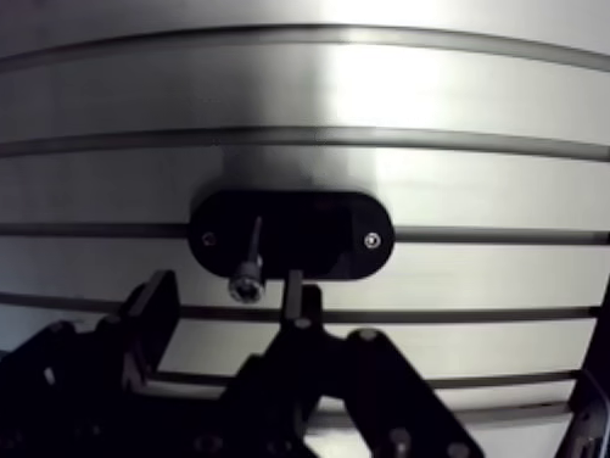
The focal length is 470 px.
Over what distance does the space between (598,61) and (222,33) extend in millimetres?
198

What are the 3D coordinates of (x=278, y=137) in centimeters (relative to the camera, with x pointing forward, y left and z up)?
(22.8, 1.3, 4.5)

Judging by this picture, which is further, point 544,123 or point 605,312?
point 605,312

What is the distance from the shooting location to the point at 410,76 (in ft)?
0.685

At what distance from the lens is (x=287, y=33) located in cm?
21.0

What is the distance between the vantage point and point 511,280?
0.244m

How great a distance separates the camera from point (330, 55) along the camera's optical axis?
0.680 feet

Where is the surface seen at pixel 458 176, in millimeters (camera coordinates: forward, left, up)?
(225, -77, 27)

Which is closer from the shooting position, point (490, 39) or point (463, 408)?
point (490, 39)

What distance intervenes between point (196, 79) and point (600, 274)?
0.252 m

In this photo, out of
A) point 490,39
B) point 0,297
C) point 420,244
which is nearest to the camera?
point 490,39

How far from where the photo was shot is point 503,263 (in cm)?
24.1

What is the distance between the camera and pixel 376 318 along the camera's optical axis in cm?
26.0

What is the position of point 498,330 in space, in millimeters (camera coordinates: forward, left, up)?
(256, -115, -60)

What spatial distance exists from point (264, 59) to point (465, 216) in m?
0.127

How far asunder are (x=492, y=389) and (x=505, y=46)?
20.7 centimetres

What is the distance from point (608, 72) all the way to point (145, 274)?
279mm

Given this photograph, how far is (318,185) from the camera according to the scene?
23.1 cm

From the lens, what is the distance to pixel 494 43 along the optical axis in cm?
20.6

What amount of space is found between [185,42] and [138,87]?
3.3cm

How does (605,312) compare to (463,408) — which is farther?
(463,408)

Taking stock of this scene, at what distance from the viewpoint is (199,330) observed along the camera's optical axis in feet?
0.868

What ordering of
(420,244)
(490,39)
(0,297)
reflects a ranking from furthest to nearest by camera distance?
(0,297), (420,244), (490,39)
